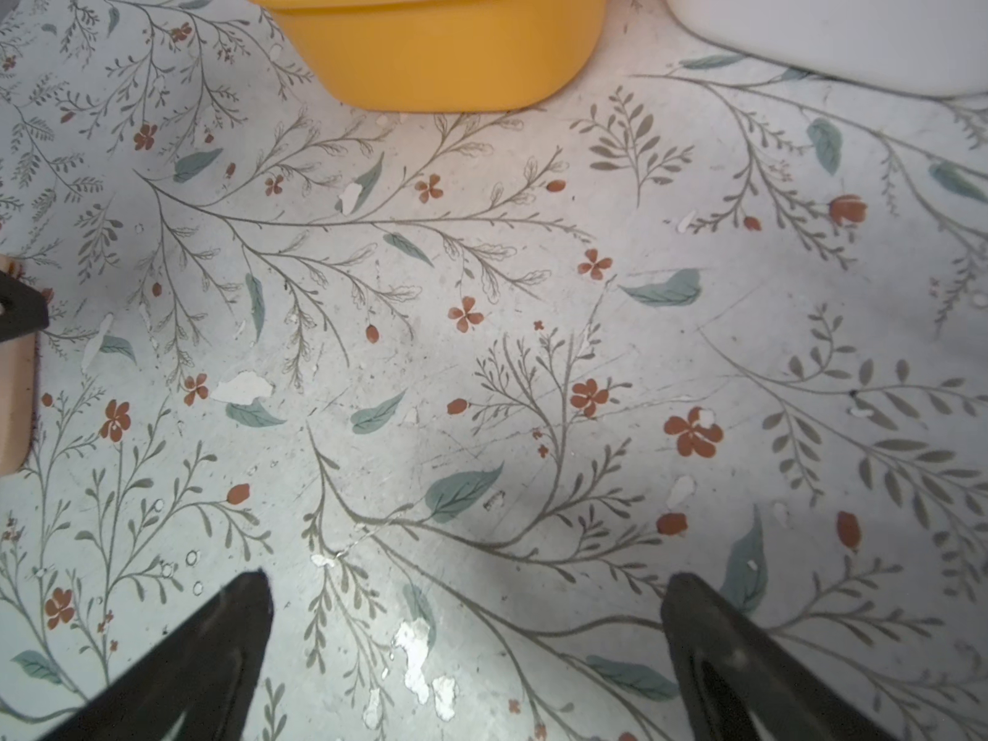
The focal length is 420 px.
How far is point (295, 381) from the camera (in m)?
0.19
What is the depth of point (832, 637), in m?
0.12
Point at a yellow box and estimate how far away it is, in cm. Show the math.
Pixel: (396, 55)
Edge pixels: (301, 56), (589, 56)
Size in the image = 589 - 301 = 288 px
True size: about 12.4 cm
Distance = focal length * true size / size in the image = 420 * 12.4 / 288 = 18.1 cm
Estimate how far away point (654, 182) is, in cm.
16.9
